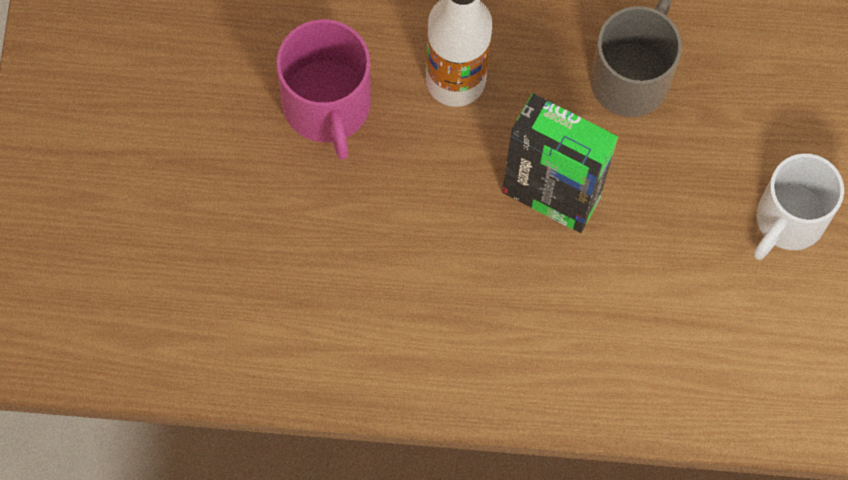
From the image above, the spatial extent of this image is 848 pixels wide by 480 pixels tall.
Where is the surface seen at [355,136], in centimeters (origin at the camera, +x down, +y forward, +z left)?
(-10.2, 218.9, 6.8)

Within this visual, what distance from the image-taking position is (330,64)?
2207 millimetres

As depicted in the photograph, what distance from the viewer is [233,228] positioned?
215.7 cm

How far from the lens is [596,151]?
2.00m

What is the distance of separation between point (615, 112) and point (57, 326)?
0.58 meters

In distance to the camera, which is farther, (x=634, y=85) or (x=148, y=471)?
(x=148, y=471)

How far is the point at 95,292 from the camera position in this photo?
2.13 metres

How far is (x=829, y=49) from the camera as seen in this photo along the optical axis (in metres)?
2.23

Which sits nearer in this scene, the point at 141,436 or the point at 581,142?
the point at 581,142

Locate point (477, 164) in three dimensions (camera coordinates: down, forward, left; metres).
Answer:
(-0.074, 2.182, -0.053)

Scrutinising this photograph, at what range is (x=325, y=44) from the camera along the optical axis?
7.115ft

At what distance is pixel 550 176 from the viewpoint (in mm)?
2062

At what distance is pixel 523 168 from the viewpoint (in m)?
2.08

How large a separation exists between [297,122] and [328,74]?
73 mm

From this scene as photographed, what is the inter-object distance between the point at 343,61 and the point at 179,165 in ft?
0.63

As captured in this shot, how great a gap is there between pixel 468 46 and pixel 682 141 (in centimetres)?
26.4

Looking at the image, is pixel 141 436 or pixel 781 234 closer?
pixel 781 234

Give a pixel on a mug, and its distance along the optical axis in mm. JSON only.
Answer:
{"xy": [635, 60], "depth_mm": 2214}
